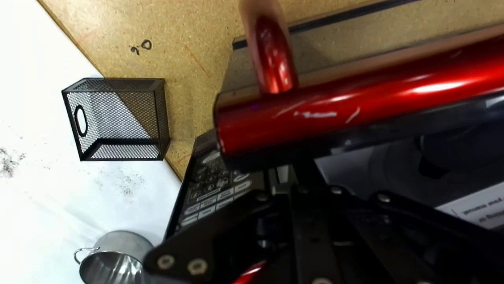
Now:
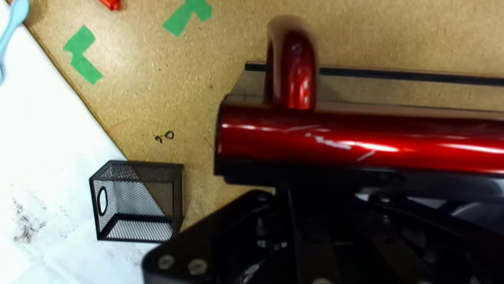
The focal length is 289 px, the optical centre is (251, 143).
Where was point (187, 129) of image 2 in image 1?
[165, 37]
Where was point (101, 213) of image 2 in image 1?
[81, 133]
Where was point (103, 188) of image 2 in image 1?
[80, 107]
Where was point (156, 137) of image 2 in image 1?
[131, 48]
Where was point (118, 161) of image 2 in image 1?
[93, 78]
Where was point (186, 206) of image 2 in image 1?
[173, 126]
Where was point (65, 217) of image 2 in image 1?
[45, 146]
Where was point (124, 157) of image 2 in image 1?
[100, 74]
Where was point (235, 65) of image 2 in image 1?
out of view
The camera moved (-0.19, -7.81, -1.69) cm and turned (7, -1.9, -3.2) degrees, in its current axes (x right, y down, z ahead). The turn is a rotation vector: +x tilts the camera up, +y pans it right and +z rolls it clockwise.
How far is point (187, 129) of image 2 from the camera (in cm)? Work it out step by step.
In image 1: (165, 37)
Lens distortion: small
With the camera's turn undone = (165, 37) rotated by (-7, 1.9, 3.2) degrees = (183, 72)
Shift in y = 72 - 129 = -57 px
Pixels from centre = 72 - 143 = -71 px
Depth = (focal length * move down - pixels from centre * move ahead) / shift = (289 * (-7.81) - (-71) * (-1.69)) / (-57) = (-2257.09 - 119.99) / (-57) = -2377.08 / (-57) = 41.7 cm
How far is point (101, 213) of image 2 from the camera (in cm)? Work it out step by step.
In image 1: (81, 133)
Lens distortion: small
With the camera's turn undone = (81, 133) rotated by (-7, 1.9, 3.2) degrees = (93, 159)
Shift in y = 159 - 213 = -54 px
Pixels from centre = 159 - 143 = 16 px
Depth = (focal length * move down - pixels from centre * move ahead) / shift = (289 * (-7.81) - 16 * (-1.69)) / (-54) = (-2257.09 - (-27.04)) / (-54) = -2230.05 / (-54) = 41.3 cm
